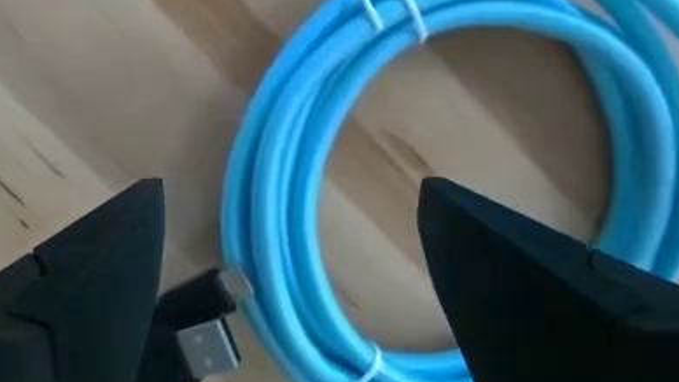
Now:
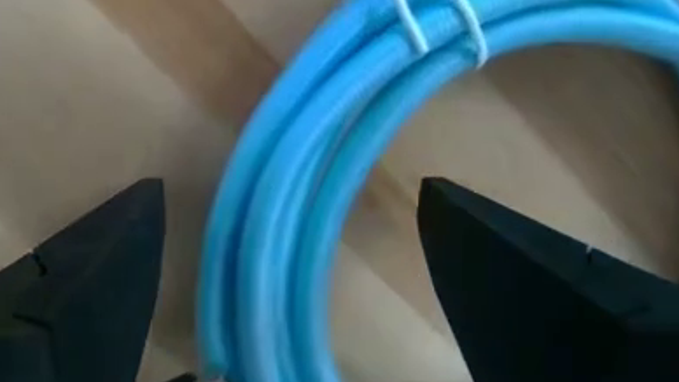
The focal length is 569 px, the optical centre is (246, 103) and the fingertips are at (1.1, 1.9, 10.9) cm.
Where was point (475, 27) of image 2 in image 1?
[416, 14]
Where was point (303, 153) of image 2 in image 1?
[297, 105]
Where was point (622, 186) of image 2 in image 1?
[544, 142]
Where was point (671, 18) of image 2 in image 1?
[560, 9]
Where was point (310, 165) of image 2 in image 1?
[303, 113]
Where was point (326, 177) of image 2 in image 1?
[314, 125]
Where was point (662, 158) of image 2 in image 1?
[574, 122]
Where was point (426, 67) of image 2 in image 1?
[384, 41]
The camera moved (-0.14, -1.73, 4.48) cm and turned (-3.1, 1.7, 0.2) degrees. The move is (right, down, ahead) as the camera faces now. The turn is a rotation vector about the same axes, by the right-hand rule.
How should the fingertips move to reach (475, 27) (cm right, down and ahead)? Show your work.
Match in image 1: (416, 14)
Lens distortion: small
Without the rotation = (416, 14) rotated by (3.1, -1.7, -0.2) degrees = (399, -18)
Parallax in x = 399 - 475 = -76 px
Pixels from centre = 399 - 246 = 153 px
Depth = (focal length * move right - pixels from centre * move ahead) / parallax = (569 * (-0.14) - 153 * 4.48) / (-76) = (-79.66 - 685.44) / (-76) = -765.1 / (-76) = 10.1 cm
Right of the camera = (x - centre x) * depth / focal length = (475 - 246) * 10.1 / 569 = 4.1 cm
Down from the camera = (y - centre y) * depth / focal length = (27 - 103) * 10.1 / 569 = -1.3 cm
Offset = (right, down, depth) - fingertips = (4.1, -1.3, 10.1) - (1.1, 1.9, 10.9) = (3.0, -3.2, -0.8) cm
Would closing now pinch that exact spot? no
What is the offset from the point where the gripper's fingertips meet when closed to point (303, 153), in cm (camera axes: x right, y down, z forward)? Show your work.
Match in image 1: (297, 105)
Lens distortion: small
Without the rotation = (297, 105) rotated by (3.1, -1.7, -0.2) degrees = (280, 74)
Parallax in y = 74 - 153 = -79 px
Pixels from centre = 74 - 103 = -29 px
Depth = (focal length * move down - pixels from centre * move ahead) / parallax = (569 * (-1.73) - (-29) * 4.48) / (-79) = (-984.37 - (-129.92)) / (-79) = -854.45 / (-79) = 10.8 cm
Right of the camera = (x - centre x) * depth / focal length = (303 - 246) * 10.8 / 569 = 1.1 cm
Down from the camera = (y - centre y) * depth / focal length = (153 - 103) * 10.8 / 569 = 0.9 cm
Offset = (right, down, depth) - fingertips = (1.1, 0.9, 10.8) - (1.1, 1.9, 10.9) = (0.0, -1.0, -0.1) cm
Would closing now pinch that exact spot? yes
